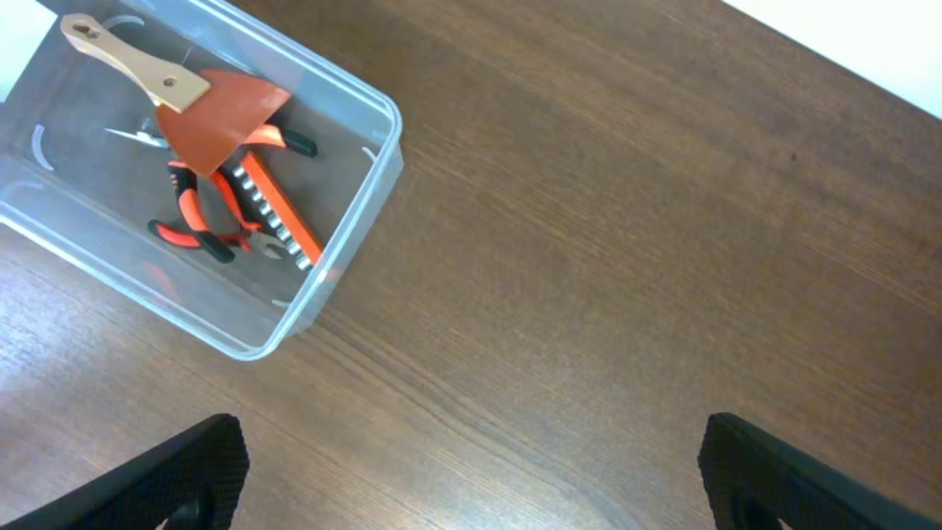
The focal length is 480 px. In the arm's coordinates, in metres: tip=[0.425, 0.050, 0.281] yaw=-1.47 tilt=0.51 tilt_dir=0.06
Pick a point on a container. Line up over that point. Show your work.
Container: at (86, 189)
Going straight down, the gripper lands at: (459, 335)
Gap right in the image ≈ -0.312 m
Gap up in the image ≈ 0.118 m
Image right, in the arm's axes = (cos(yaw), sin(yaw)) = (cos(-1.47), sin(-1.47)) = (0.101, -0.995)
Image up, in the arm's axes = (-sin(yaw), cos(yaw)) = (0.995, 0.101)
Move = gap right × image right + gap up × image up = -0.312 × (0.101, -0.995) + 0.118 × (0.995, 0.101) = (0.086, 0.322) m
Target = tip + move = (0.425, 0.050) + (0.086, 0.322) = (0.511, 0.372) m
Length of the move = √(0.086² + 0.322²) = 0.333 m
Lined up to begin with (within 0.02 m)? 0.333 ≥ 0.02, so no
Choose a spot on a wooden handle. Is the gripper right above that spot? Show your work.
Wooden handle: at (168, 81)
Going straight down, the gripper lands at: (459, 335)
Gap right in the image ≈ -0.231 m
Gap up in the image ≈ 0.198 m
Image right, in the arm's axes = (cos(yaw), sin(yaw)) = (cos(-1.47), sin(-1.47)) = (0.101, -0.995)
Image up, in the arm's axes = (-sin(yaw), cos(yaw)) = (0.995, 0.101)
Move = gap right × image right + gap up × image up = -0.231 × (0.101, -0.995) + 0.198 × (0.995, 0.101) = (0.174, 0.250) m
Target = tip + move = (0.425, 0.050) + (0.174, 0.250) = (0.599, 0.300) m
Length of the move = √(0.174² + 0.250²) = 0.305 m
Lined up (within 0.02 m)? 0.305 ≥ 0.02, so no
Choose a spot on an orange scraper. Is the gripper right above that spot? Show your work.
Orange scraper: at (217, 103)
Going straight down, the gripper lands at: (459, 335)
Gap right in the image ≈ -0.193 m
Gap up in the image ≈ 0.180 m
Image right, in the arm's axes = (cos(yaw), sin(yaw)) = (cos(-1.47), sin(-1.47)) = (0.101, -0.995)
Image up, in the arm's axes = (-sin(yaw), cos(yaw)) = (0.995, 0.101)
Move = gap right × image right + gap up × image up = -0.193 × (0.101, -0.995) + 0.180 × (0.995, 0.101) = (0.160, 0.210) m
Target = tip + move = (0.425, 0.050) + (0.160, 0.210) = (0.585, 0.260) m
Length of the move = √(0.160² + 0.210²) = 0.264 m
Lined up (within 0.02 m)? 0.264 ≥ 0.02, so no
